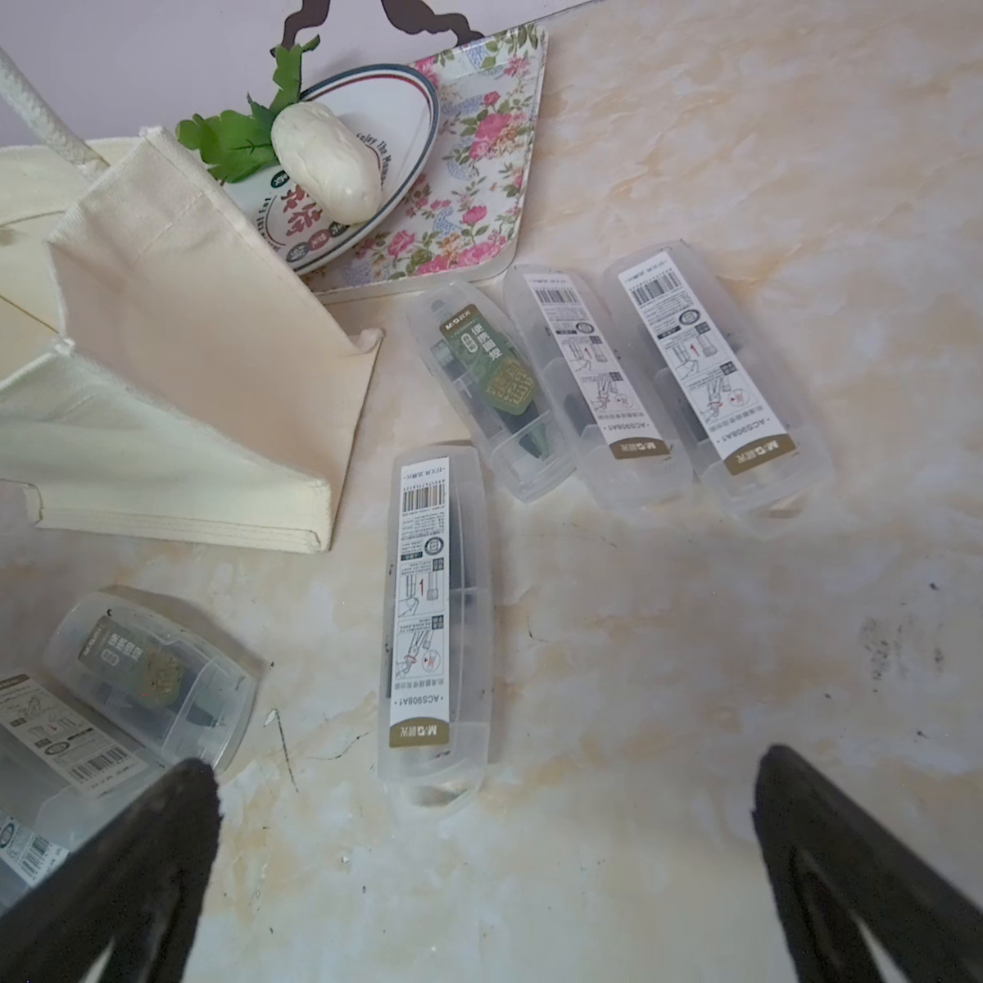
### how much to move the arm left or right and up or down so it lines up with the canvas bag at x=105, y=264
Report lengths in inches.
5.6 inches left; 2.4 inches up

### How far should you strafe to line up with the plate at x=383, y=100? Report lengths in inches.
3.1 inches left

### Relative to where the hand is now, is the floral tray at x=449, y=233 left or right?
left

### I'm the arm. In my wrist camera, how far is the floral tray at x=449, y=233 above or below where I'm pointing? Report lengths in inches.
2.3 inches up

### How far is the plate at x=383, y=100 beyond where the jaws currently end, along the gripper axis? Report lengths in inches.
16.2 inches

